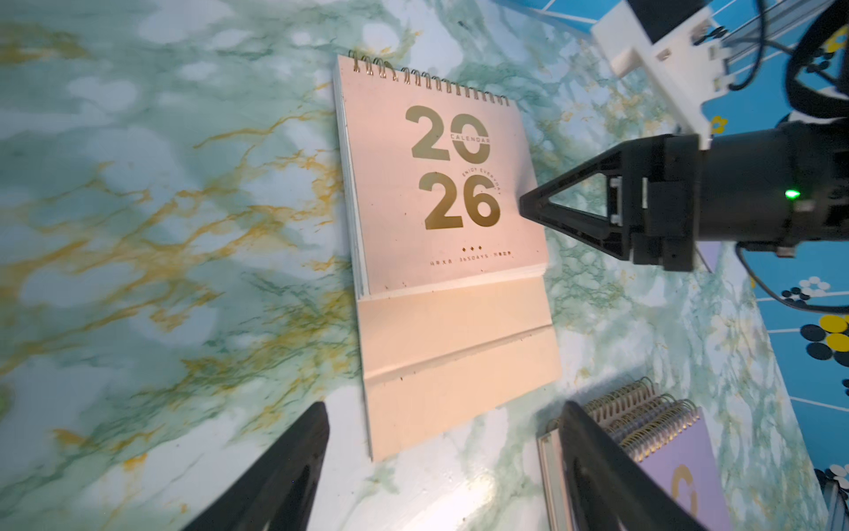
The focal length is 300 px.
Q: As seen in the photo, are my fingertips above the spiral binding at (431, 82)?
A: no
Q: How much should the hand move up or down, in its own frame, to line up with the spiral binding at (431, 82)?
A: up: 9.2 cm
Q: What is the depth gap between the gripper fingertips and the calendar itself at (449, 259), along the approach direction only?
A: 10.8 cm
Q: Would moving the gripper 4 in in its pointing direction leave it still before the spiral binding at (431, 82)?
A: yes
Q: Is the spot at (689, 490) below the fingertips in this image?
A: yes
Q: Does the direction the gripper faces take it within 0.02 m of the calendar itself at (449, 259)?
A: yes
